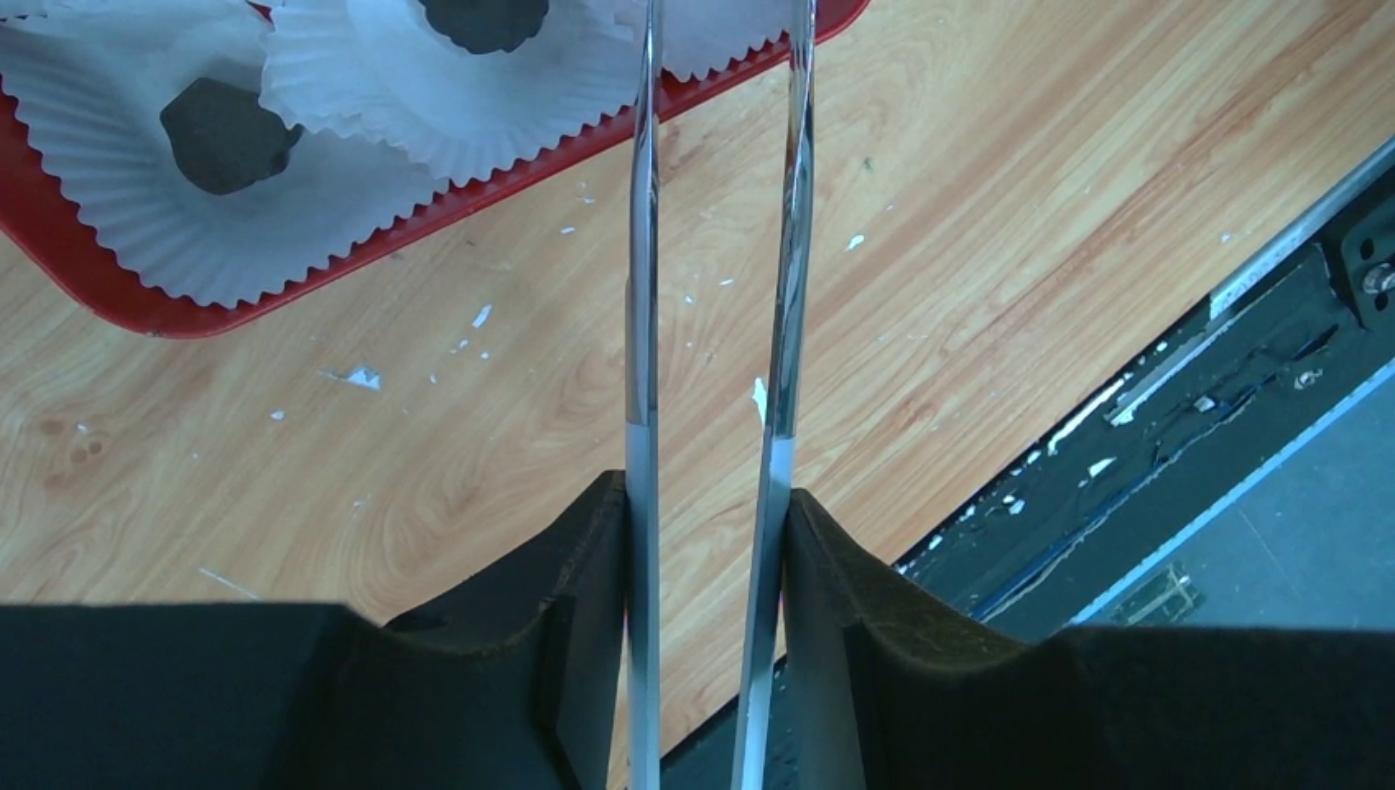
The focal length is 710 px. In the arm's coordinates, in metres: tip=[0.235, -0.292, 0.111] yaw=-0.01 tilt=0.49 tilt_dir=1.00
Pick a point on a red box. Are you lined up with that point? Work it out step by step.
Red box: pixel (41, 223)
Spot straight below the gripper: (630, 325)
Error right in the image ≈ -0.125 m
Error up in the image ≈ 0.051 m
Image right, in the arm's axes = (cos(yaw), sin(yaw)) = (cos(-0.01), sin(-0.01)) = (1.000, -0.010)
Image up, in the arm's axes = (-sin(yaw), cos(yaw)) = (0.010, 1.000)
Move = error right · image right + error up · image up = -0.125 · (1.000, -0.010) + 0.051 · (0.010, 1.000) = (-0.124, 0.052) m
New position = tip + move = (0.235, -0.292) + (-0.124, 0.052) = (0.111, -0.240) m
Distance to move = √((-0.124)² + 0.052²) = 0.134 m
Lined up (within 0.02 m)? 0.134 ≥ 0.02, so no
